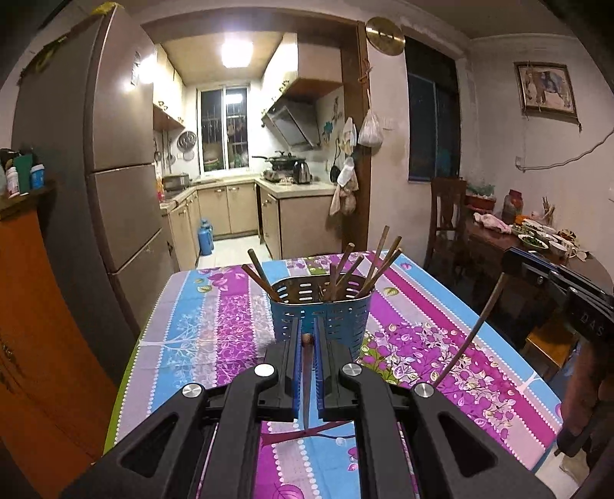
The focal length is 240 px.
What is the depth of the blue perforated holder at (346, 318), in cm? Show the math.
True span: about 14.4 cm
Opposite edges: (270, 304), (367, 319)
Span in the image = sqrt((367 - 270)^2 + (319 - 304)^2) = 98 px
Depth = focal length * true span / span in the image = 240 * 14.4 / 98 = 35.3 cm
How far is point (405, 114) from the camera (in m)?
1.374
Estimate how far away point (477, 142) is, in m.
1.642
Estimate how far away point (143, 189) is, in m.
0.844
